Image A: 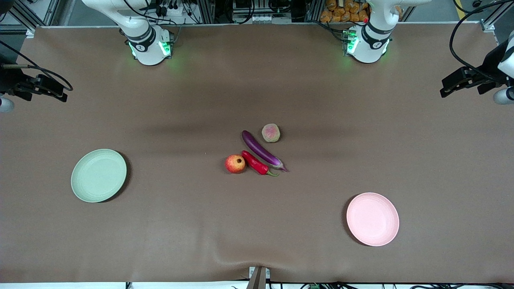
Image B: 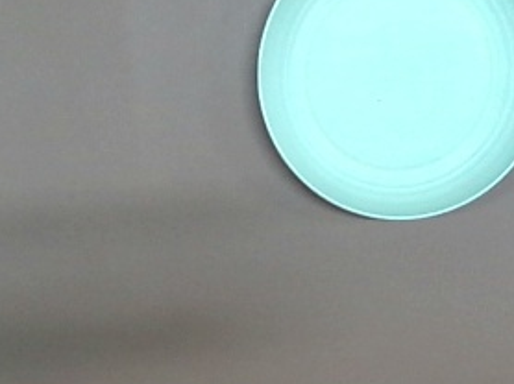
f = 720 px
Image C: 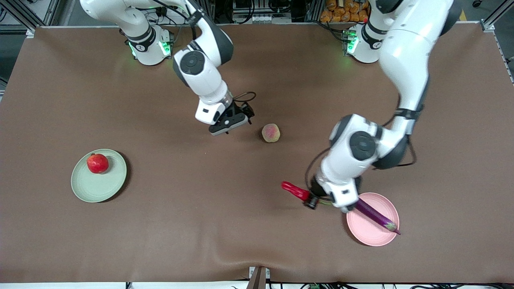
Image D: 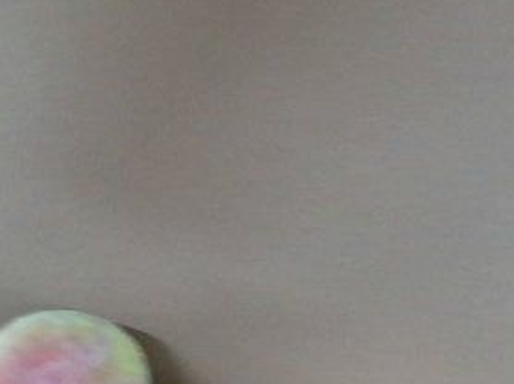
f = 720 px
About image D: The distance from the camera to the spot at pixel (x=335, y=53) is 32 centimetres.
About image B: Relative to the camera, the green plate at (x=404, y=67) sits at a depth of 57 centimetres.
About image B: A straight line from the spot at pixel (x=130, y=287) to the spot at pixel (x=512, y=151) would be 33 centimetres long.
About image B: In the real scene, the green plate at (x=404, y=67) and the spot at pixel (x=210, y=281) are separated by 24 centimetres, point to point.
